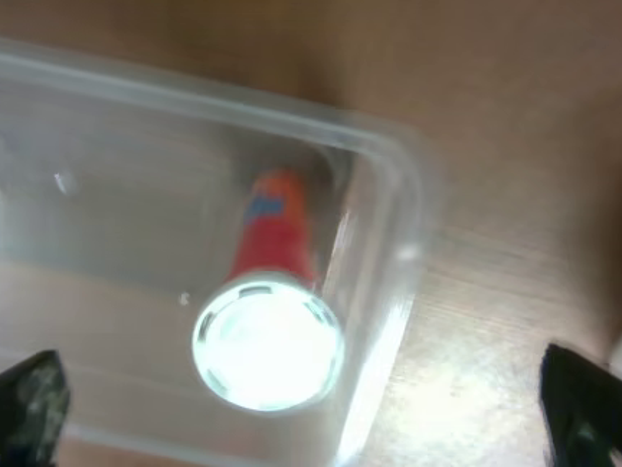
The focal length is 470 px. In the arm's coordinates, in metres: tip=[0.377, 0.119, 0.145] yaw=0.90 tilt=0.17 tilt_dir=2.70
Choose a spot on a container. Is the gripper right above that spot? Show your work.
Container: pixel (45, 170)
Spot straight below the gripper: (296, 215)
Gap right in the image ~ -0.135 m
Gap up in the image ~ 0.012 m
Image right, in the arm's axes = (cos(yaw), sin(yaw)) = (cos(0.90), sin(0.90)) = (0.622, 0.783)
Image up, in the arm's axes = (-sin(yaw), cos(yaw)) = (-0.783, 0.622)
Move = gap right * image right + gap up * image up = -0.135 * (0.622, 0.783) + 0.012 * (-0.783, 0.622) = (-0.093, -0.098) m
Goal = tip + move = (0.377, 0.119) + (-0.093, -0.098) = (0.284, 0.021) m
Length of the move = sqrt((-0.093)**2 + (-0.098)**2) = 0.135 m
Lined up (within 0.02 m)? 0.135 >= 0.02, so no
